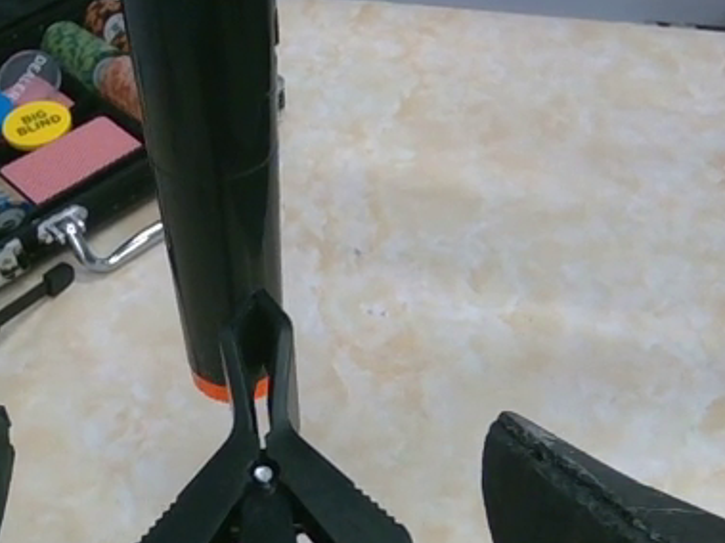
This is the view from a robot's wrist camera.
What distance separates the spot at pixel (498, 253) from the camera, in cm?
I'd say 52.7 centimeters.
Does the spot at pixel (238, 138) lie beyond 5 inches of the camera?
Yes
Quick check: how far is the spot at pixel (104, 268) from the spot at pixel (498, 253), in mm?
Close to 245 millimeters.
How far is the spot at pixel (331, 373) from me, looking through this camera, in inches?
I'd estimate 18.0 inches.
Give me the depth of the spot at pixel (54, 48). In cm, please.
Approximately 63.2 centimeters.
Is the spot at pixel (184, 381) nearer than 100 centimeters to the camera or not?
Yes
